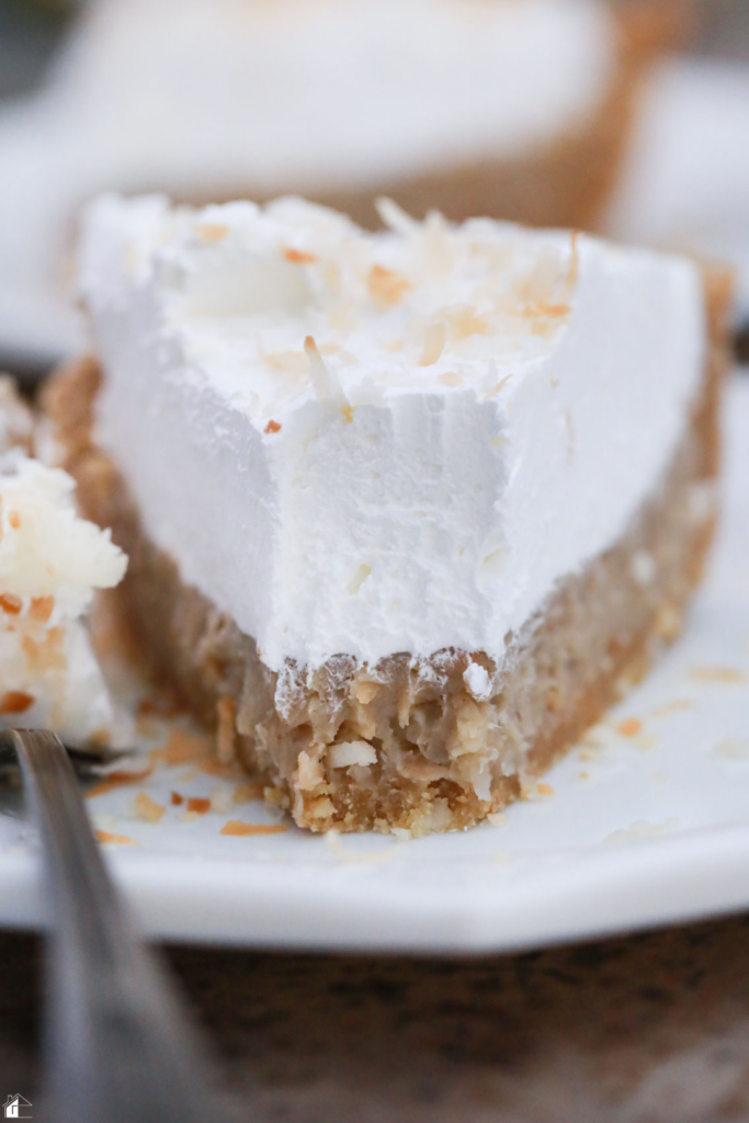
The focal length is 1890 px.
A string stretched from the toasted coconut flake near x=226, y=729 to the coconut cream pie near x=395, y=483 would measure 5 cm.
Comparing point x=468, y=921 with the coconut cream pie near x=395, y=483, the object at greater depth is the coconut cream pie near x=395, y=483.
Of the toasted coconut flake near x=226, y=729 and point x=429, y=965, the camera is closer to point x=429, y=965.
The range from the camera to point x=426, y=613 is 25 cm.
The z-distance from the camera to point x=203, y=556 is 28 cm.
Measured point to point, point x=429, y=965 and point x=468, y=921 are 2 cm apart.
